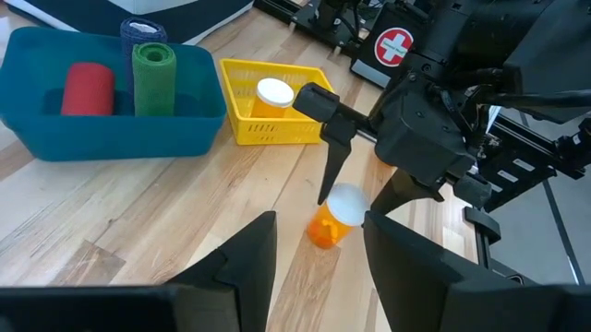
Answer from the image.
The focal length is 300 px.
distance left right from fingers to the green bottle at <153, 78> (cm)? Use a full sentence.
Compared with the fingertips, the green bottle at <153, 78> sits off to the side by 14.1 centimeters to the left.
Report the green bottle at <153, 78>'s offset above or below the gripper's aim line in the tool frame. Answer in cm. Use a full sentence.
The TCP, moving up or down in the tool frame to center on the green bottle at <153, 78>, needs to go 4.0 centimeters up.
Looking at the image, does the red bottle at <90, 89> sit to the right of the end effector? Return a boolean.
False
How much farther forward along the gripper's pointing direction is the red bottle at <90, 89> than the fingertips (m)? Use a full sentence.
Only counting the approach direction, the red bottle at <90, 89> is forward of the fingertip plane by 0.216 meters.
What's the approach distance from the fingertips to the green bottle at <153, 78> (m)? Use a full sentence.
The fingertips would draw level with the green bottle at <153, 78> after a forward move of 0.185 meters.
